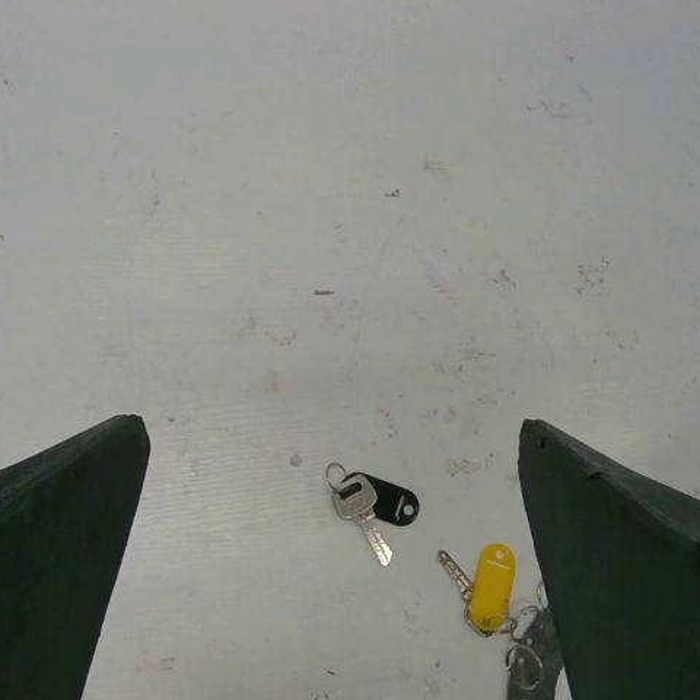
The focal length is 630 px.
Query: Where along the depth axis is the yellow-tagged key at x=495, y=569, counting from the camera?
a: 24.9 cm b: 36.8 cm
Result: b
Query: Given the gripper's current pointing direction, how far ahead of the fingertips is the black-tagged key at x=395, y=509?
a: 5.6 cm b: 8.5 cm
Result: b
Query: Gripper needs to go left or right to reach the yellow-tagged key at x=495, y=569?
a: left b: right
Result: b
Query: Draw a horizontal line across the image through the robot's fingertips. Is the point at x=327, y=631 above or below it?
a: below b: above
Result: a
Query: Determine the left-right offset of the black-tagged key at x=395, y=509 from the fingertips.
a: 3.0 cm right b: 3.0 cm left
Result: a
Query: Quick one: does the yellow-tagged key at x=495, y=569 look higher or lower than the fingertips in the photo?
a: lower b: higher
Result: a
